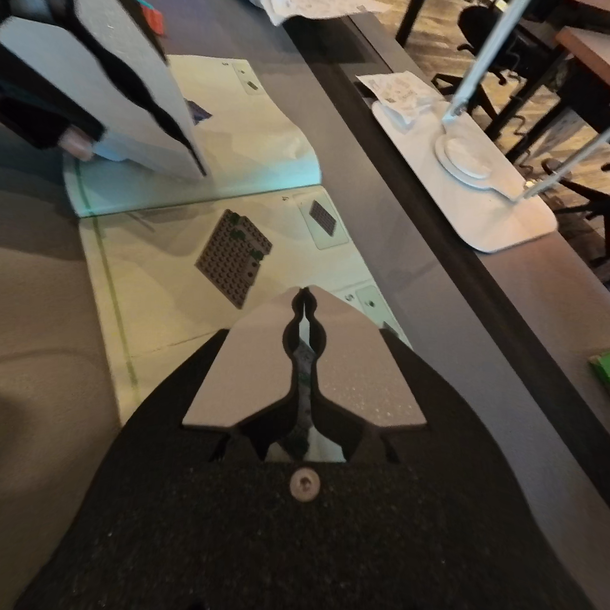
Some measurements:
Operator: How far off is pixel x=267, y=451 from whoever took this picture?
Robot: 13.6 cm.
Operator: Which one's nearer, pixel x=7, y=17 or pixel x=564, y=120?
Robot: Pixel x=7, y=17.
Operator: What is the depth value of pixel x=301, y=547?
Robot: 4.2 cm.
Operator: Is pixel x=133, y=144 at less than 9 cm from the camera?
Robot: No.
